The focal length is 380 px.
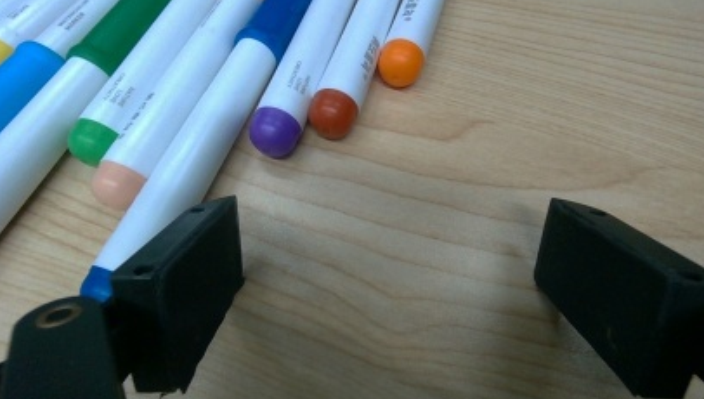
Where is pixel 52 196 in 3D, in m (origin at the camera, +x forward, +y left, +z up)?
(0.113, 0.091, 0.001)

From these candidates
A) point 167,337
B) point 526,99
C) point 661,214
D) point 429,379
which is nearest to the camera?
point 167,337

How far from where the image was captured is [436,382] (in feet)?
0.291

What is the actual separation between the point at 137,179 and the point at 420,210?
80 mm

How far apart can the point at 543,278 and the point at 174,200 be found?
98mm

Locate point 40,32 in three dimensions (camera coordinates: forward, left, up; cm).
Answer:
(13.0, 10.8, 5.8)

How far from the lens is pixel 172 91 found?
11.3cm

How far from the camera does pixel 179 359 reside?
0.062 m

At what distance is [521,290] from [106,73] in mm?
142

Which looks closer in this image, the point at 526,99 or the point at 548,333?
the point at 548,333

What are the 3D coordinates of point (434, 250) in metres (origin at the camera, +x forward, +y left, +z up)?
(0.105, -0.023, -0.014)

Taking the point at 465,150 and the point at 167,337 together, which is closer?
the point at 167,337

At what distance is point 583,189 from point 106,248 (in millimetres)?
132

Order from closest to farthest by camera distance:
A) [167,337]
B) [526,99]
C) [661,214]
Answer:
[167,337] → [661,214] → [526,99]

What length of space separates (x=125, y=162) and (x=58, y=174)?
34 mm

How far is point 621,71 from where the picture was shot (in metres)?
0.136

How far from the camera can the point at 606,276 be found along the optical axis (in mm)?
70

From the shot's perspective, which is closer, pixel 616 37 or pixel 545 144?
pixel 545 144

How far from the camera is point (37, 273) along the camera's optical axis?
4.02 inches

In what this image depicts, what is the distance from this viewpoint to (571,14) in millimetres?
152

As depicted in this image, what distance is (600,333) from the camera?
7.1 cm

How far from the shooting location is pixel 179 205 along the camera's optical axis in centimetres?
9.9

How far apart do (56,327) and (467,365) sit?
3.24 inches
